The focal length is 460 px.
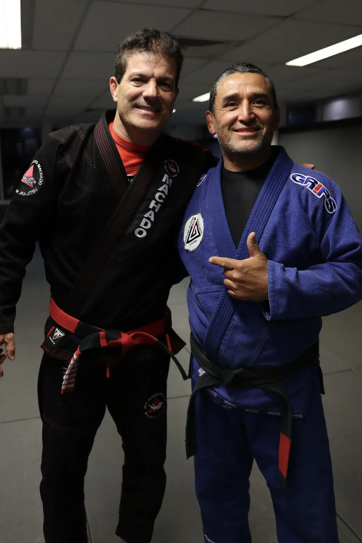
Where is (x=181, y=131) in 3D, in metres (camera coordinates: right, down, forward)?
(0.02, -3.45, 11.21)

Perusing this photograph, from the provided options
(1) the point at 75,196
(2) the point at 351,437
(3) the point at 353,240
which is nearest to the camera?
(3) the point at 353,240

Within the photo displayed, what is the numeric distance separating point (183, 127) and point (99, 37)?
7.47 meters

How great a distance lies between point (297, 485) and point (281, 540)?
0.61 feet

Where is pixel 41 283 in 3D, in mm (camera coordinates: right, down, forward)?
(-1632, 141, 5348)

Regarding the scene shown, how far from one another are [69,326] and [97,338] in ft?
0.35

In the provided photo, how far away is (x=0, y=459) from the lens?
85.5 inches

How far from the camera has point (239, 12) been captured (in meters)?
3.34

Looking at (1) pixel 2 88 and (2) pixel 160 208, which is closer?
(2) pixel 160 208

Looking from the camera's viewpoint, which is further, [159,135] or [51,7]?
[51,7]

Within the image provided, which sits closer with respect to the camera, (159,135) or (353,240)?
(353,240)

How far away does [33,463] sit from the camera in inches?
85.0

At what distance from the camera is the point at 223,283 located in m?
1.20

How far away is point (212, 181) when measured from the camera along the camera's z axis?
1.32 meters

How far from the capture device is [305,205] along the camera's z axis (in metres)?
1.15

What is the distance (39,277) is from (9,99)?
3.29 m

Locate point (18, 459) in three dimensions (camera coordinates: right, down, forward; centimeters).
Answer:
(-78, 90, 218)

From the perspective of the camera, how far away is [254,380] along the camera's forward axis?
120 centimetres

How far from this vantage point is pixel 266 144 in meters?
1.24

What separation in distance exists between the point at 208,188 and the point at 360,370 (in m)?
2.23

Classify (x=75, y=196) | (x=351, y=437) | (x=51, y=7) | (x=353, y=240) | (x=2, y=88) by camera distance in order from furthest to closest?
(x=2, y=88)
(x=51, y=7)
(x=351, y=437)
(x=75, y=196)
(x=353, y=240)

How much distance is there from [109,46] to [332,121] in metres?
3.89

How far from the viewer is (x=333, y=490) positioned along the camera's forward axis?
123 centimetres
